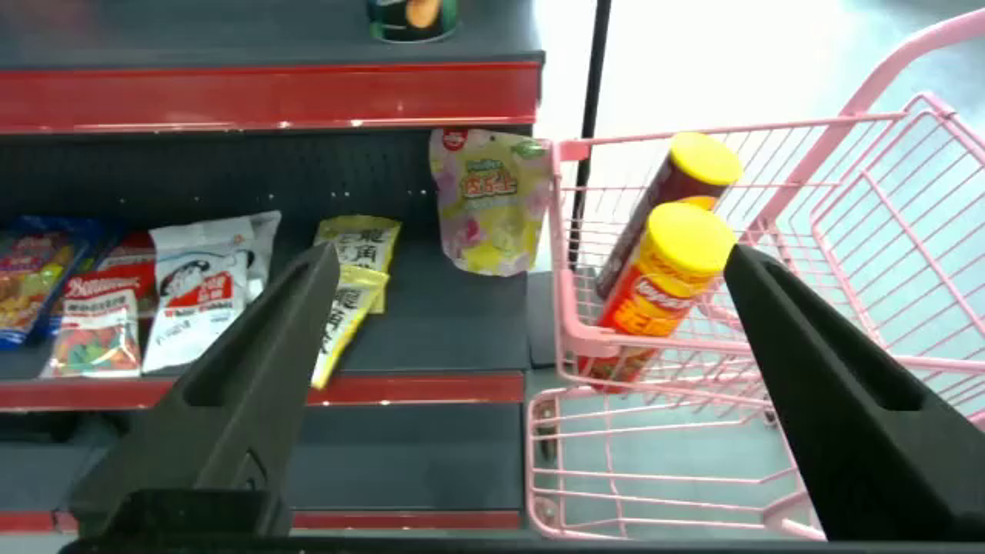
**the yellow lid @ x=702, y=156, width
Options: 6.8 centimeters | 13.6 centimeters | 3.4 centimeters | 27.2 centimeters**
6.8 centimeters

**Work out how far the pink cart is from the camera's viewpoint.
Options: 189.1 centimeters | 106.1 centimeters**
106.1 centimeters

